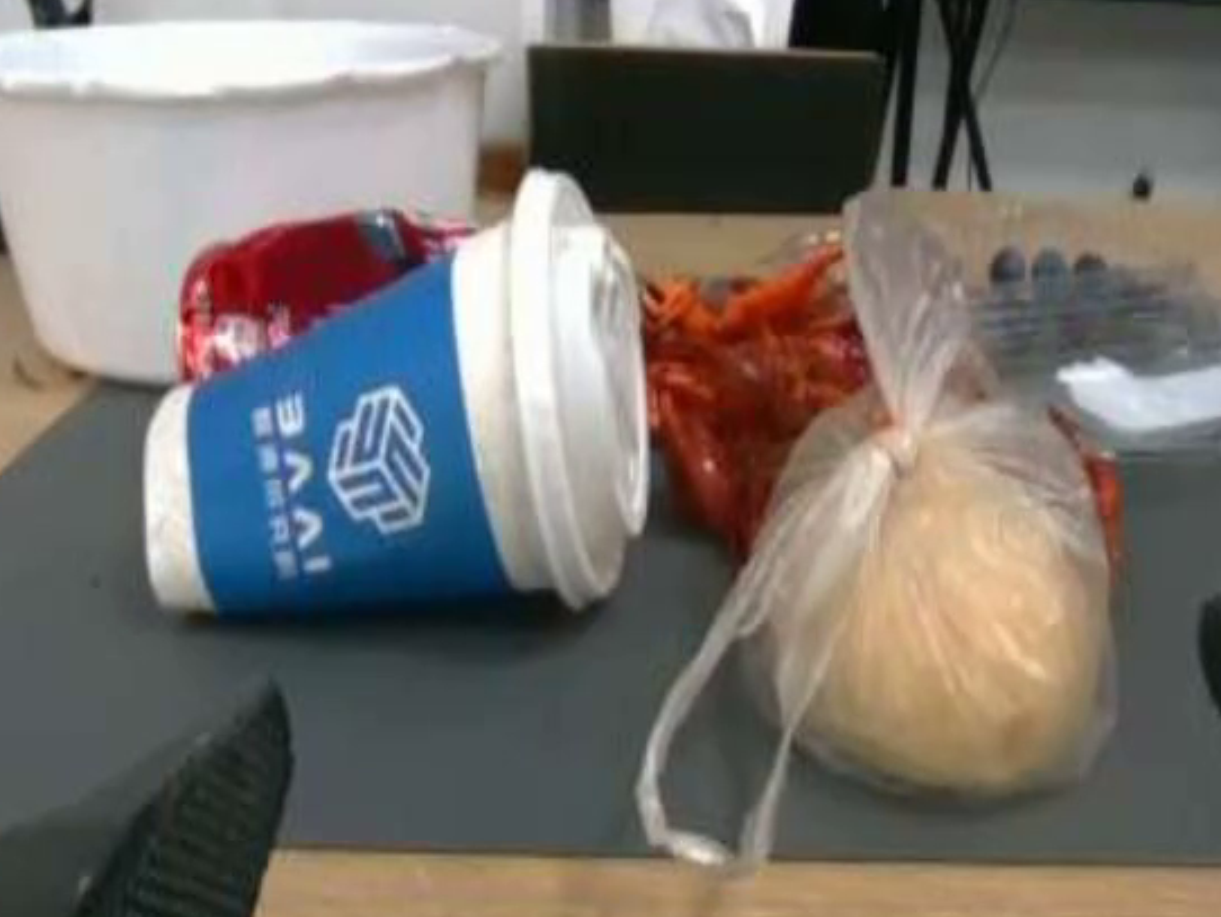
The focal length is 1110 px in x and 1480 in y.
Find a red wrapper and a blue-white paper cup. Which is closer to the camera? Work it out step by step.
Red wrapper: pixel (266, 285), depth: about 35.3 cm
Blue-white paper cup: pixel (440, 449), depth: about 27.2 cm
Compare the depths: 27.2 < 35.3
Closer to the camera: blue-white paper cup
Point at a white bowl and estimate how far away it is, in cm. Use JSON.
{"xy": [140, 145], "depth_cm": 38.4}
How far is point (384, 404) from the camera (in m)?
0.28
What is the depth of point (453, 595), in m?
0.30
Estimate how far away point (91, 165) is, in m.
0.39
